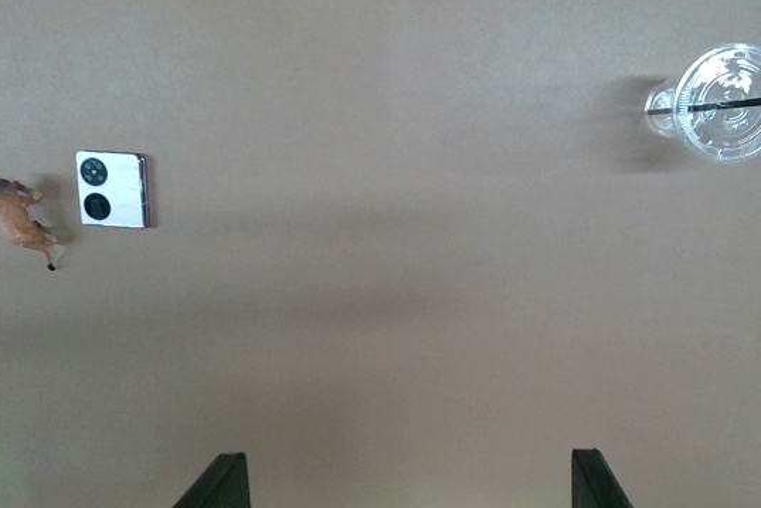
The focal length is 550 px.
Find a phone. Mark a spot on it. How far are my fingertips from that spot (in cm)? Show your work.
Where the fingertips would meet: pixel (410, 460), depth ~ 16.4 cm
Phone: pixel (111, 176), depth ~ 62.2 cm
Forward = object depth - fingertip depth = 62.2 - 16.4 = 45.8 cm
Right of the fingertips ~ -37.3 cm
Down from the fingertips ~ -15.6 cm
Total distance = sqrt(forward**2 + right**2 + down**2) = sqrt(45.8**2 + (-37.3)**2 + (-15.6)**2) = 61.1 cm
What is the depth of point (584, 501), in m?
0.137
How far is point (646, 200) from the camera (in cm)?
61.9
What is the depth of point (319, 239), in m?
0.645
